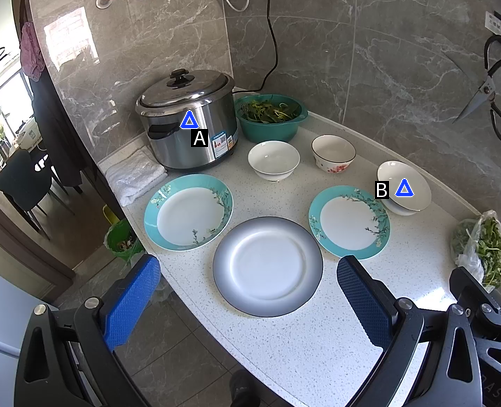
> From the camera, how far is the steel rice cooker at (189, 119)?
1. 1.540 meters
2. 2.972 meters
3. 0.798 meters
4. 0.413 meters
4
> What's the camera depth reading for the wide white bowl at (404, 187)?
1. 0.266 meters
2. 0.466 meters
2
